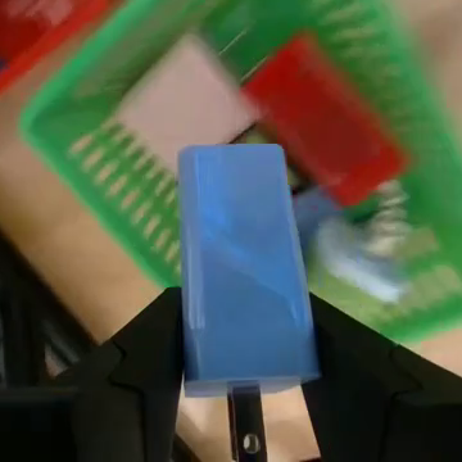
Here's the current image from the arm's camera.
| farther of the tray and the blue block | tray |
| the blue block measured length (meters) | 0.052 |
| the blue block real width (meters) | 0.025 |
